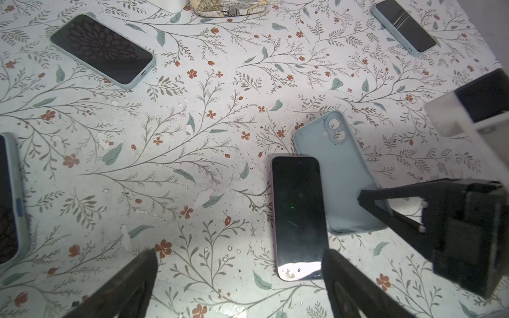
State whether the light-blue phone case at (x=324, y=140) appears left or right of the gripper. Answer in a sentence.
=> Pretty sure it's right.
How far is the light-blue phone case at (x=324, y=140) in front of your fingers, counting only the gripper's forward direction, in centimeters? Tell me briefly.
=> 17.8 cm in the pointing direction.
